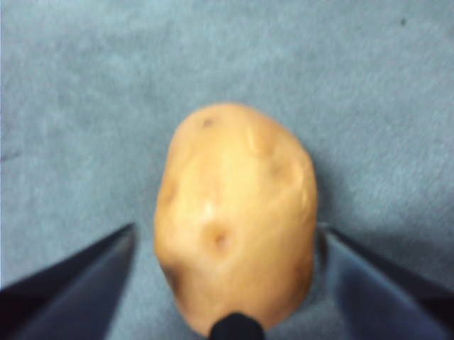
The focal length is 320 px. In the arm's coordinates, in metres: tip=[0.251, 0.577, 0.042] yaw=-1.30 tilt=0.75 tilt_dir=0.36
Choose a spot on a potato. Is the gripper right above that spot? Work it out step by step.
Potato: at (237, 213)
Spot straight below the gripper: (232, 230)
Offset right in the image ≈ 0.004 m
Offset up in the image ≈ -0.002 m
Image right, in the arm's axes = (cos(yaw), sin(yaw)) = (cos(-1.30), sin(-1.30)) = (0.267, -0.964)
Image up, in the arm's axes = (-sin(yaw), cos(yaw)) = (0.964, 0.267)
Move = offset right × image right + offset up × image up = 0.004 × (0.267, -0.964) + (-0.002) × (0.964, 0.267) = (-0.001, -0.004) m
Goal = tip + move = (0.251, 0.577) + (-0.001, -0.004) = (0.250, 0.573) m
Length of the move = √((-0.001)² + (-0.004)²) = 0.004 m
Lined up (within 0.02 m)? 0.004 < 0.02, so yes
